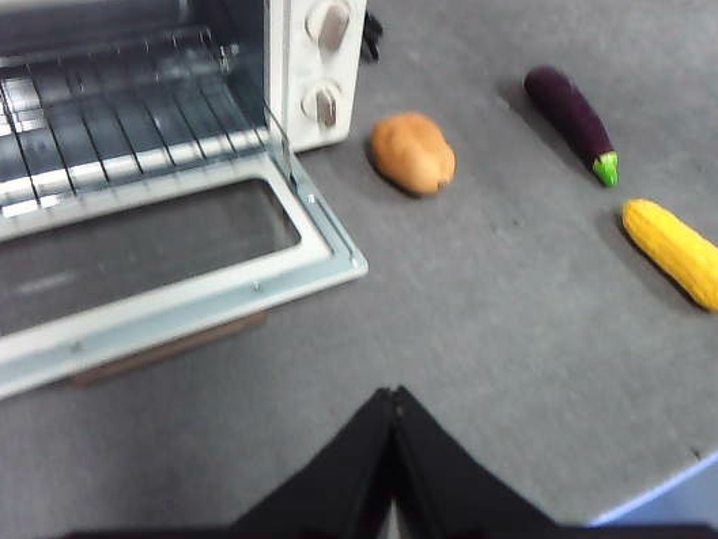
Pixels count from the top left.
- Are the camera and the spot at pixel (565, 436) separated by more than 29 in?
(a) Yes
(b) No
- (b) No
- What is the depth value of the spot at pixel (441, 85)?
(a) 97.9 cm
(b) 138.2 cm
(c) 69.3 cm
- (c) 69.3 cm
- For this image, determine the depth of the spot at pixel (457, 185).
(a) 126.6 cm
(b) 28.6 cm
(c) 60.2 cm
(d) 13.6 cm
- (c) 60.2 cm
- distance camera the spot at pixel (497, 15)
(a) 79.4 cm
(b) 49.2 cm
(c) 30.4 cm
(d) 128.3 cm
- (a) 79.4 cm
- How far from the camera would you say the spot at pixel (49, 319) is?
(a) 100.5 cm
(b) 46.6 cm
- (b) 46.6 cm
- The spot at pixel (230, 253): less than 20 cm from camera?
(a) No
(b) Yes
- (a) No
